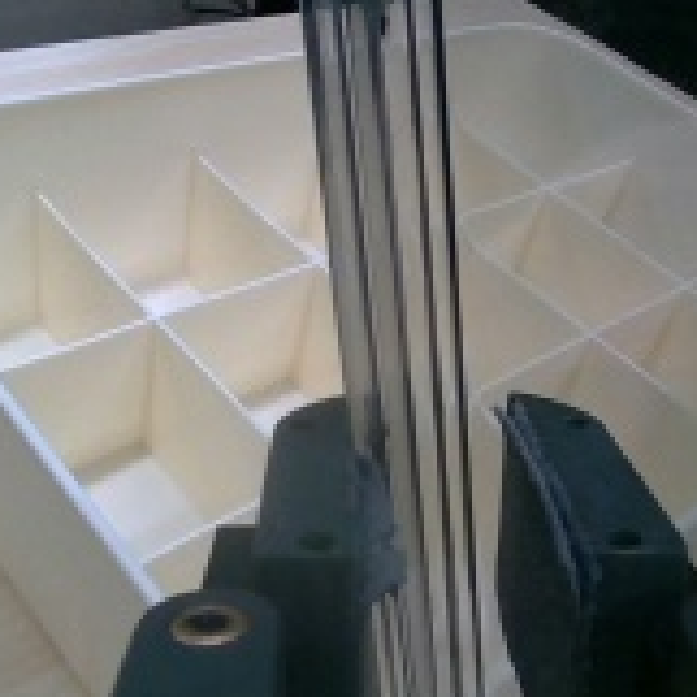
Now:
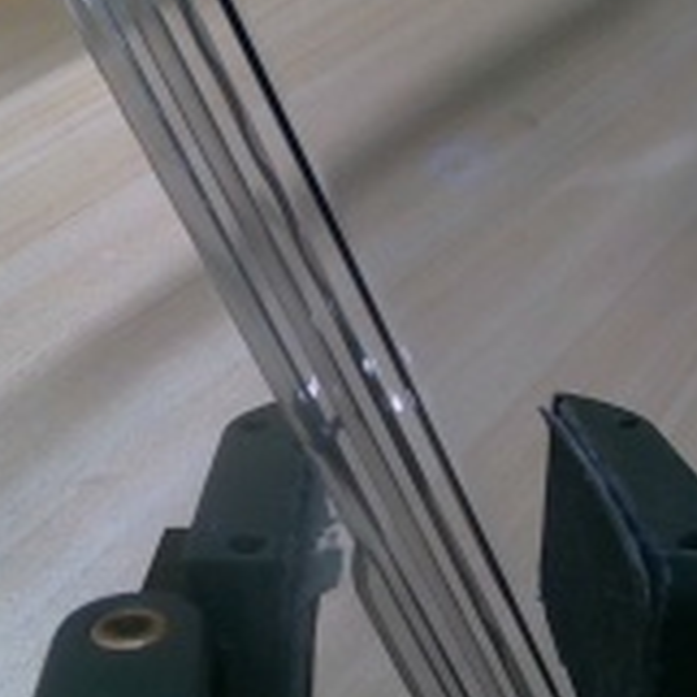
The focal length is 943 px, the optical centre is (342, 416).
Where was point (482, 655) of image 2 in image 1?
moved
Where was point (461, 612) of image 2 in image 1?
moved
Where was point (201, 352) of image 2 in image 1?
out of view
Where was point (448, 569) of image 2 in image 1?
moved
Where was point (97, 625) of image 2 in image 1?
on the gripper
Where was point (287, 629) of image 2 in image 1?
on the gripper
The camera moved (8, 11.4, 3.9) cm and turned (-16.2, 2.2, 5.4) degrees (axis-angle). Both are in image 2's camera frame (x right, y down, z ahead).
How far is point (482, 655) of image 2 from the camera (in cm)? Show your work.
Same point in image 1: it moved, so can't triangulate
Depth by eye: about 9.5 cm
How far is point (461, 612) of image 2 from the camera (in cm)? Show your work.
Same point in image 1: it moved, so can't triangulate
Depth by eye: about 9.3 cm
